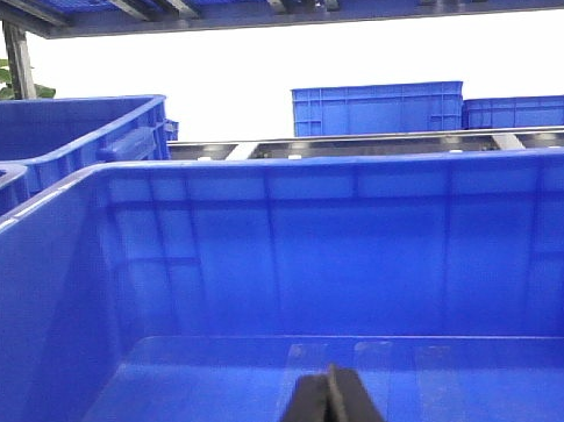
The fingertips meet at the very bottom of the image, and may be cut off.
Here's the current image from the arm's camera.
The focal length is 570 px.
The distance from the camera to the blue box seen at column 141, row 315 is 0.505 m.
In the left-right direction, the blue box seen at column 141, row 315 is displaced from the claw by 0.161 m to the left.
